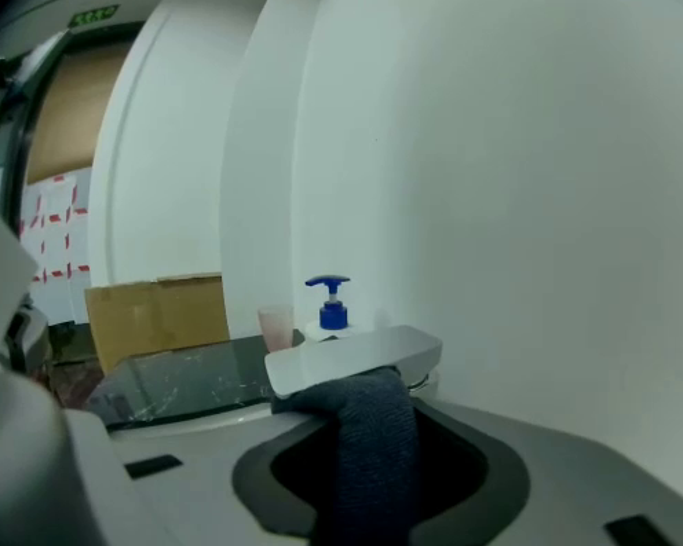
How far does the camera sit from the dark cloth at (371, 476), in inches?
2.5
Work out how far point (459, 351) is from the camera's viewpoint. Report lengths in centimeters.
15.2
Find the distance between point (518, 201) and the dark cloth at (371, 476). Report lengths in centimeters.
18.2
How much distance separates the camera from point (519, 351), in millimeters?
106
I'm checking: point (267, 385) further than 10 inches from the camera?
Yes
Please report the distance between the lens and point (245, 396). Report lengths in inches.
11.7
